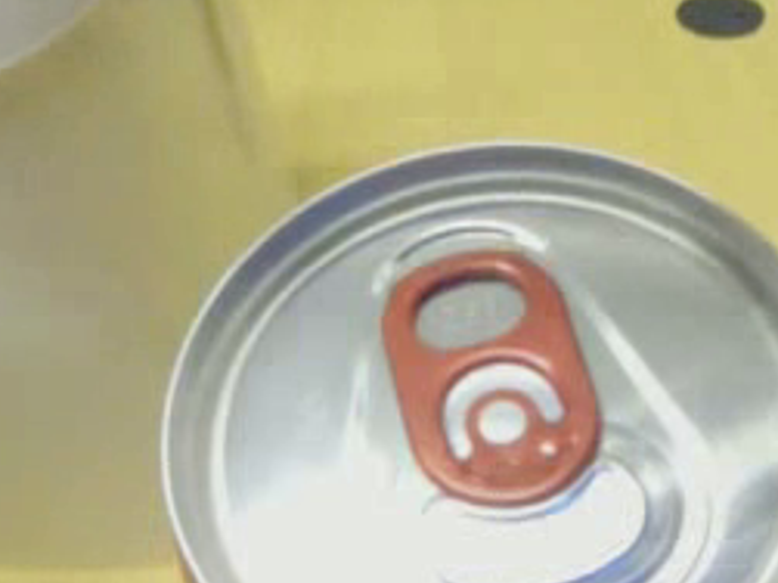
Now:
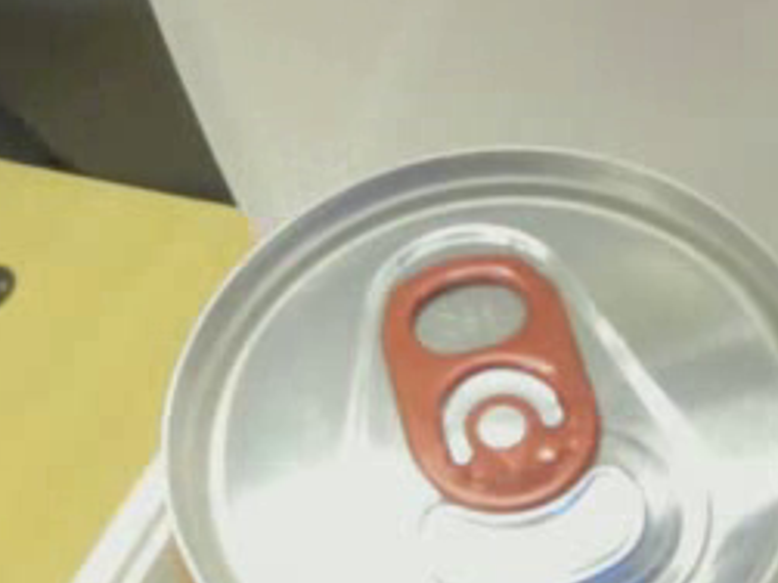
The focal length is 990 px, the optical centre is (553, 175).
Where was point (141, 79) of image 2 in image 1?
out of view
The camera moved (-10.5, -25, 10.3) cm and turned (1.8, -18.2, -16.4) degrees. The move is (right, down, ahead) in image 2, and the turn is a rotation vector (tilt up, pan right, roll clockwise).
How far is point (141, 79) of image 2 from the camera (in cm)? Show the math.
Match in image 1: out of view, so can't triangulate
Depth ≈ 65.7 cm
